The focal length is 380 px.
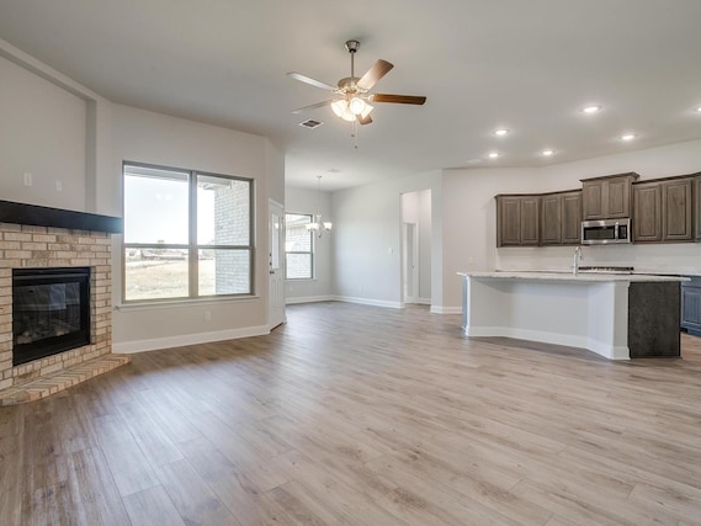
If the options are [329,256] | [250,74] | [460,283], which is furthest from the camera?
[329,256]

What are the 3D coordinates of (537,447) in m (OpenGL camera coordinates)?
(1.16, -1.14, -2.31)

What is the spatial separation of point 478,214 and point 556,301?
335 centimetres

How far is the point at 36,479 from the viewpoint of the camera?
205cm

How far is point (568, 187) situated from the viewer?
7.38m

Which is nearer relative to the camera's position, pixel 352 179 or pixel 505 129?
pixel 505 129

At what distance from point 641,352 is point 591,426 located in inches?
94.7

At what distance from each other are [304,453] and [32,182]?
149 inches

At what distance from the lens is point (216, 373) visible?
12.9 feet

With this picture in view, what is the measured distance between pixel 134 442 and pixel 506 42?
4.21 m

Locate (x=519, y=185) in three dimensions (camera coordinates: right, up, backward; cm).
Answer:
(356, 163, -789)

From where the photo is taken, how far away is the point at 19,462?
2.24 m

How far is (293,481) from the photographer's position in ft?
6.60

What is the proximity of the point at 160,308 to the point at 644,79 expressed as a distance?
6247 millimetres

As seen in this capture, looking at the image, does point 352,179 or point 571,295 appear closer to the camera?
point 571,295

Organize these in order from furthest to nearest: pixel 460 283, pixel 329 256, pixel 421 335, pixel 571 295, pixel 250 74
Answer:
pixel 329 256
pixel 460 283
pixel 421 335
pixel 571 295
pixel 250 74

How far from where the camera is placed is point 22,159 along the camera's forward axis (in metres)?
3.73

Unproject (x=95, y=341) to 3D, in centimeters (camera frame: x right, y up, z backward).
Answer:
(-288, -89, -437)

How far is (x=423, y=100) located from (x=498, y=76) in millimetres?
1234

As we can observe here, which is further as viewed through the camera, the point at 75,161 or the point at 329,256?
the point at 329,256

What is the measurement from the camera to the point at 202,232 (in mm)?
5506

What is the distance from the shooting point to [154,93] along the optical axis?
4352 millimetres

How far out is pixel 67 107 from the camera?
13.9ft
